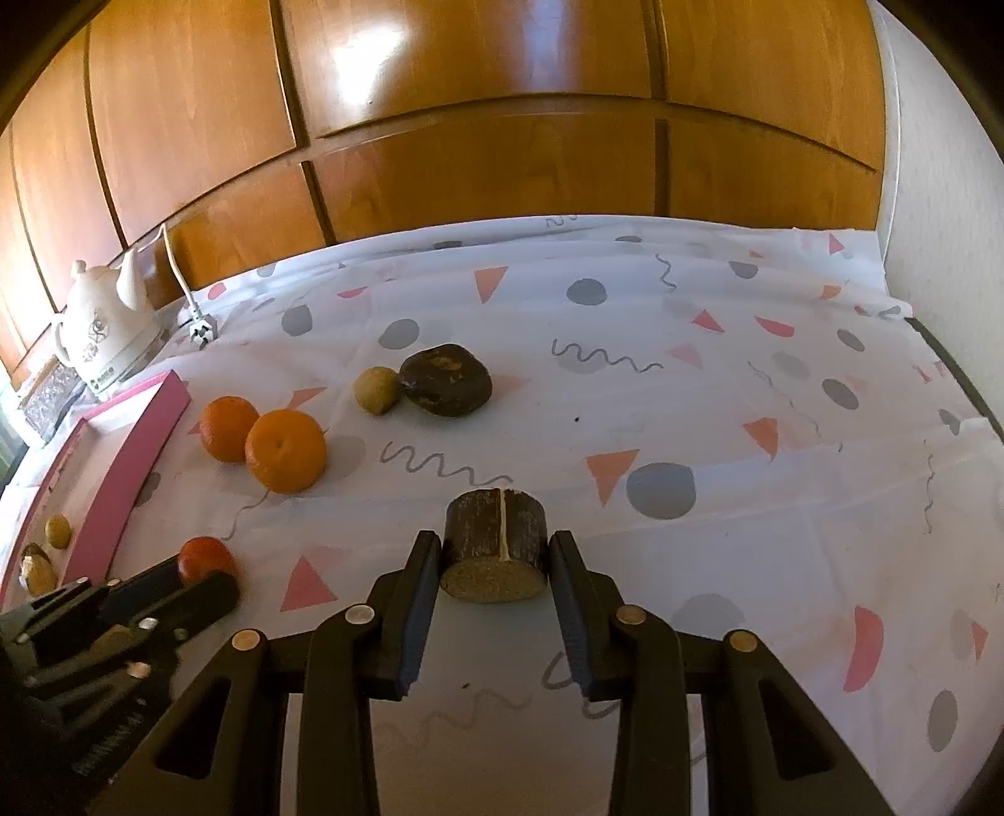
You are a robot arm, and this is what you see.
Operator: Put a dot at the midpoint of the dark brown cut cylinder @ (496, 531) and the red tomato @ (204, 553): is the red tomato @ (204, 553) to the dot's left or right?
Robot: left
Operator: If I nudge the red tomato @ (204, 553) away from the dark brown cut cylinder @ (496, 531), which way does it travel in the photo, right or left?
Robot: left
